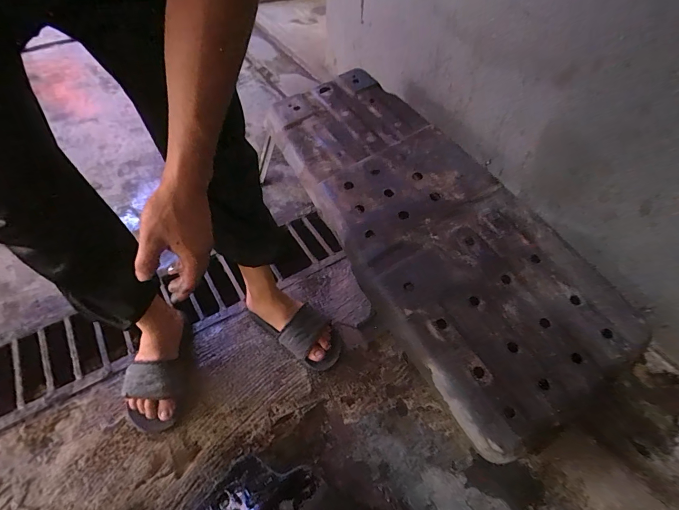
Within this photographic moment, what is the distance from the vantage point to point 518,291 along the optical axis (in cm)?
69.3

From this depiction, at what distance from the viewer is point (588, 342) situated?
66.1cm

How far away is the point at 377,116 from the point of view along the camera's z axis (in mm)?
942

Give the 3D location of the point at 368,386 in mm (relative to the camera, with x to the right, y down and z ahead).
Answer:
(58, 267, 721)

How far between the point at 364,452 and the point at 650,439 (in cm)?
54.6

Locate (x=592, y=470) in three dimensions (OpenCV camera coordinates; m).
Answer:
(0.451, 0.384, 0.633)

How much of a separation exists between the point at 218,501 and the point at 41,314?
0.588m

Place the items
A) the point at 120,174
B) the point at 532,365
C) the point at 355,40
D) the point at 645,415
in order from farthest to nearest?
the point at 355,40 > the point at 120,174 > the point at 645,415 > the point at 532,365

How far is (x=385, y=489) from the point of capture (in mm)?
617

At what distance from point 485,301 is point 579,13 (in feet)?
1.623

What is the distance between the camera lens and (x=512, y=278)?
705 mm

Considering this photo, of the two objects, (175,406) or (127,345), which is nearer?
(175,406)

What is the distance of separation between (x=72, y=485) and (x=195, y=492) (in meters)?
0.206

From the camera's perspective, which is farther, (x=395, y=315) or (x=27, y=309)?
(x=27, y=309)

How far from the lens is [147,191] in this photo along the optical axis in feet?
3.396

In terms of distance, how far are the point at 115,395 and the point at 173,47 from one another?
646mm

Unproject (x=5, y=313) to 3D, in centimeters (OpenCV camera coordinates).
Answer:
(-73.6, 12.9, 78.2)

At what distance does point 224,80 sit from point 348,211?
0.454 m

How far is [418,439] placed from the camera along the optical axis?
66.9 centimetres

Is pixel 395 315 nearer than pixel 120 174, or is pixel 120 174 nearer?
pixel 395 315

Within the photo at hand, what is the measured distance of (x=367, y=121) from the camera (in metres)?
0.934

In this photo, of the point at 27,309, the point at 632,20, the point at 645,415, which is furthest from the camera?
the point at 27,309

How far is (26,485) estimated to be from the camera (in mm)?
594
